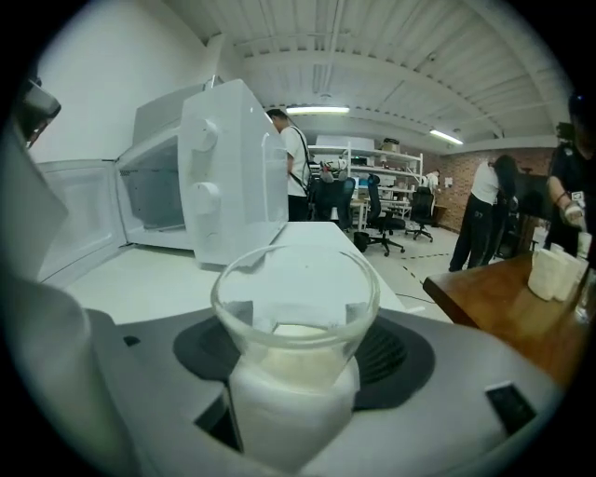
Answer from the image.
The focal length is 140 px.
- How far does the spot at (282, 115) lie from the point of view of this shot?
- The spot at (282, 115) appears at a camera distance of 3.2 feet.
- how far is it the spot at (282, 115) to the spot at (323, 214)
- The distance from the spot at (282, 115) to the spot at (323, 214) is 3.9 feet.
- I need to know: is the spot at (323, 214) over 4 feet from the camera?
- Yes
